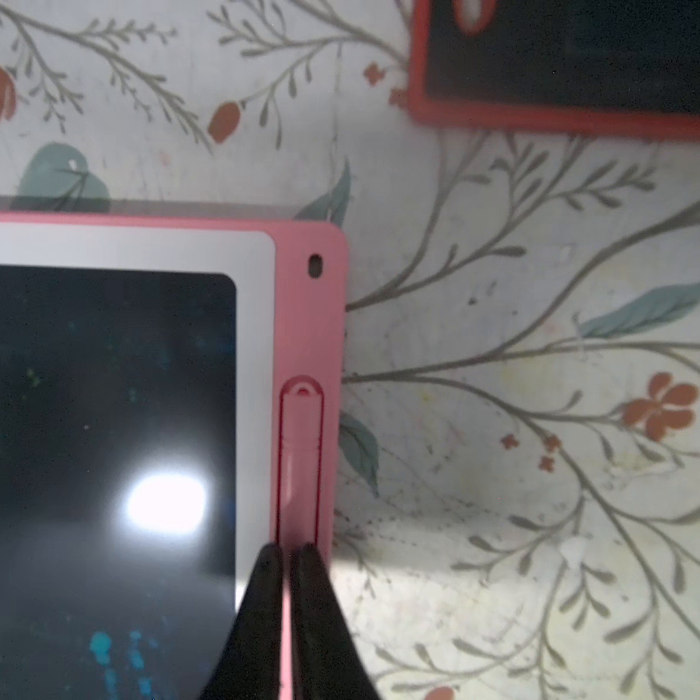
### What's the camera depth reading for the writing tablet at x=311, y=314? Use meters. No need to be exact.
Approximately 0.08 metres

### Follow the gripper's pointing line: does it get within 0.013 metres of the stylus at x=301, y=460?
No

### What translation, sideways and vertical only, points the jaws at the writing tablet at x=311, y=314? Use meters. No need to be exact.
0.00 metres to the right and 0.06 metres up

